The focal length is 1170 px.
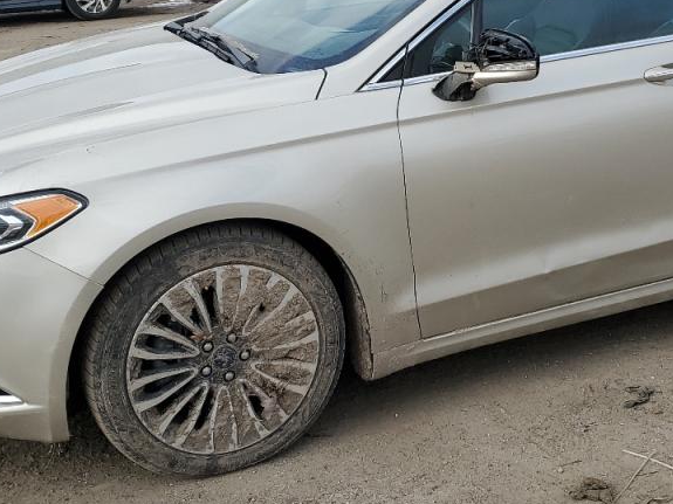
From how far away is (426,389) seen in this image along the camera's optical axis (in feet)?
13.0

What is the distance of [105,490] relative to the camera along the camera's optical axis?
11.5ft

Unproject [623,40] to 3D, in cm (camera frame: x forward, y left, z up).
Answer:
(374, -94, 69)

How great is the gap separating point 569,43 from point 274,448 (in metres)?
1.55

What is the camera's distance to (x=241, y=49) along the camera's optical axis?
4.00m

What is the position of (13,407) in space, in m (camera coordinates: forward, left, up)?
(3.30, 0.85, -0.41)

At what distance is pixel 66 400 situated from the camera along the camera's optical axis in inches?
131

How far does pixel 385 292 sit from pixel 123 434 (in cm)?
84

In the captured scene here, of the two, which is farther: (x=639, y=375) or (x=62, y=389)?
(x=639, y=375)

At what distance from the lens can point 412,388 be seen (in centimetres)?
398

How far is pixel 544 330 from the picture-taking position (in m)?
3.85

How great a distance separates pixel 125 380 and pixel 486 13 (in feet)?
5.03

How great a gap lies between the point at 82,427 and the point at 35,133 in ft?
3.32

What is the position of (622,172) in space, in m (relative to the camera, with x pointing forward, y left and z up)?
(3.69, -0.92, 0.25)

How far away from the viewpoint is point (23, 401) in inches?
130

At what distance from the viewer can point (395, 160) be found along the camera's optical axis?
11.3 ft

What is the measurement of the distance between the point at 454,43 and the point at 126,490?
1.63 m

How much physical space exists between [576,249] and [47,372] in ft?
5.32

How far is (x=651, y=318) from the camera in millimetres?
4337
